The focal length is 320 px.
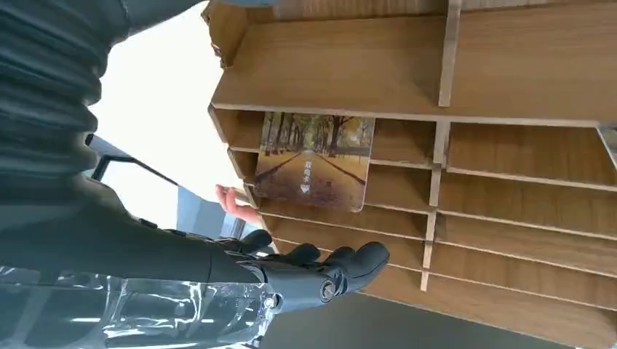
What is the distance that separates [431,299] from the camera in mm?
194

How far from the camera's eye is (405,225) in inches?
6.61

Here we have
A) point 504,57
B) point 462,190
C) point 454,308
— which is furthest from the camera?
point 454,308

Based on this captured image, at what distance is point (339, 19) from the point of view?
145 millimetres

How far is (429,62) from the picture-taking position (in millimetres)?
121

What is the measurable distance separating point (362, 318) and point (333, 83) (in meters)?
0.235

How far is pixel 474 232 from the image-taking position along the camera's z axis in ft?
0.512

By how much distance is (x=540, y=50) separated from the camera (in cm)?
10.9

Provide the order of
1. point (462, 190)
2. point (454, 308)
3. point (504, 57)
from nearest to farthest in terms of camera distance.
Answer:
point (504, 57) < point (462, 190) < point (454, 308)

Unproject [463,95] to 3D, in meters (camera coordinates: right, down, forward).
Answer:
(0.054, -0.029, 0.110)

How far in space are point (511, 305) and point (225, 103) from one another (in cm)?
19.3

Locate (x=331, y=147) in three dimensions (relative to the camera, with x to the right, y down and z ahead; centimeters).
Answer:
(1.0, -1.3, 13.8)

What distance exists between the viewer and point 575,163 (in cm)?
11.3

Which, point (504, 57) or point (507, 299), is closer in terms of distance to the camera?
point (504, 57)

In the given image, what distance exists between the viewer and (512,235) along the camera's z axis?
5.94 inches

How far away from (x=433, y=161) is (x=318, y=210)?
0.252ft

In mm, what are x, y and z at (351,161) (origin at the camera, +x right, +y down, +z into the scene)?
(18, -7, 135)

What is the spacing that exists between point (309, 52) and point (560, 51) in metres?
0.093

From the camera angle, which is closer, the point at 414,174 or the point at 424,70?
the point at 424,70

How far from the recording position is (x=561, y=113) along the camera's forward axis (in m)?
0.098
